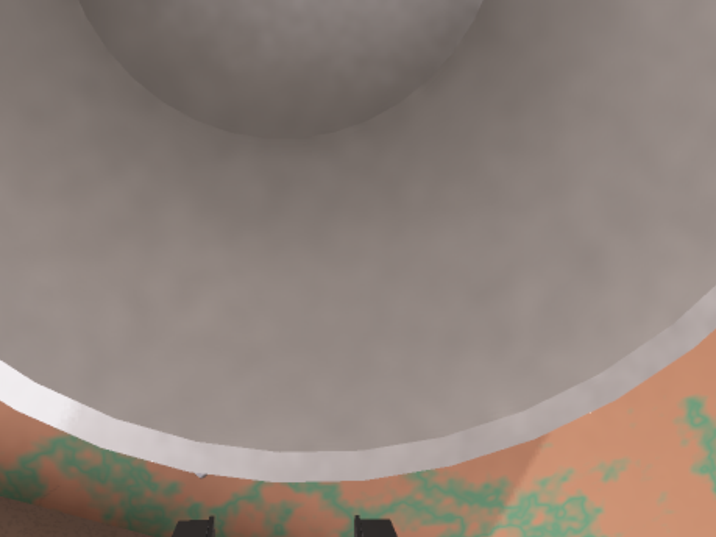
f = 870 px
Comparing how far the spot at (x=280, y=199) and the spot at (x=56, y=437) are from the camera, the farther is the spot at (x=56, y=437).
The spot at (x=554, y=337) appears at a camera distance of 78 millimetres.
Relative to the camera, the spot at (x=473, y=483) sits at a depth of 207 millimetres.
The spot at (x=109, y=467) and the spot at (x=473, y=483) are 85 millimetres apart.
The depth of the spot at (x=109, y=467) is 195 millimetres.
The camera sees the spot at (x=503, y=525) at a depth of 213 millimetres.
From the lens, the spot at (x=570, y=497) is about 212 millimetres away.
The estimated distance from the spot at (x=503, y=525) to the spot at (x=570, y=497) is 17 millimetres.
